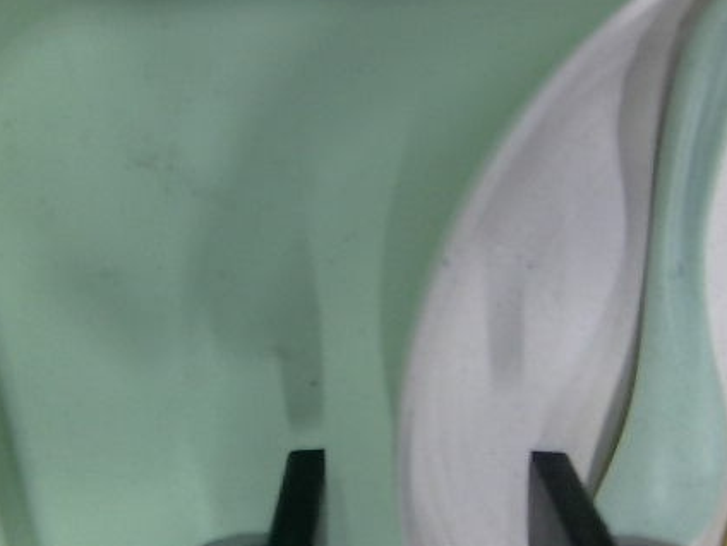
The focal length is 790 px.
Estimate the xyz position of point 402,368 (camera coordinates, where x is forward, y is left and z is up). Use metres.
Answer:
(0.192, -0.009, -0.023)

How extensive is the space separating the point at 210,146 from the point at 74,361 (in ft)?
0.177

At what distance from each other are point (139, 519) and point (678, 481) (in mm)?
126

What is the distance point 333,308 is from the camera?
185mm

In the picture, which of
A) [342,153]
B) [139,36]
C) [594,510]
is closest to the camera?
[594,510]

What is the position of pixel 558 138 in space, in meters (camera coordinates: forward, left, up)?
(0.177, -0.044, 0.030)

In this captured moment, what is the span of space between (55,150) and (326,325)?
2.78 inches

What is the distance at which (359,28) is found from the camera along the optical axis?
17.2cm

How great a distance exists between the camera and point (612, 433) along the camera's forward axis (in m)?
0.195

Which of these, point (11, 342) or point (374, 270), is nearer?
point (11, 342)

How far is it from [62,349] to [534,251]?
10.6 cm

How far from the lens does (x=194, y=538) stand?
0.189m

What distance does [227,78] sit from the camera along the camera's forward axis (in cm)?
16.4

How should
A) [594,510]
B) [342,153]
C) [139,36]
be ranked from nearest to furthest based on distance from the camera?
[594,510], [139,36], [342,153]

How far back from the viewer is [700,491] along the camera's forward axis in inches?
7.68

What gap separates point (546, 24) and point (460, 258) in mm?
59

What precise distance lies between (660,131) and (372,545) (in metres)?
0.123

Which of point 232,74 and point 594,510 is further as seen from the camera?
point 232,74

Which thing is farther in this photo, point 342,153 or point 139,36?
point 342,153

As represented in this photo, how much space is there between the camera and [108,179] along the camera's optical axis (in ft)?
0.530

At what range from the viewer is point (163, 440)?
0.591 feet

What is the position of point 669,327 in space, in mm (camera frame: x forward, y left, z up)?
(185, -71, -12)

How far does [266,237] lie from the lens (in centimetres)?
17.6
